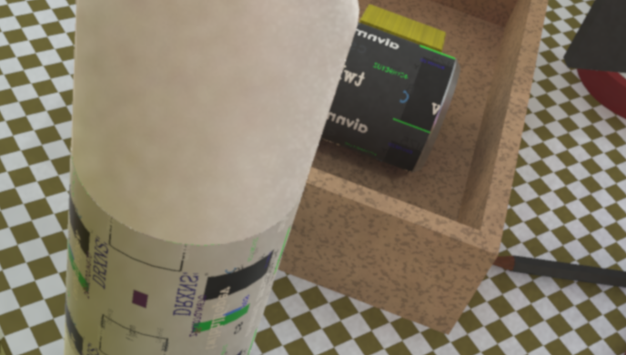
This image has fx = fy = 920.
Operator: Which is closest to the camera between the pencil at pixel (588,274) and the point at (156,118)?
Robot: the point at (156,118)
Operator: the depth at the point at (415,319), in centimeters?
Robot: 50.4 cm
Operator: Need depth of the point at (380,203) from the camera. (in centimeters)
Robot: 45.5 cm
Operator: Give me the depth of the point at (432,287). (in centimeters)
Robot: 48.1 cm
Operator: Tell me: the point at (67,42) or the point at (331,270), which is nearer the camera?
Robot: the point at (331,270)
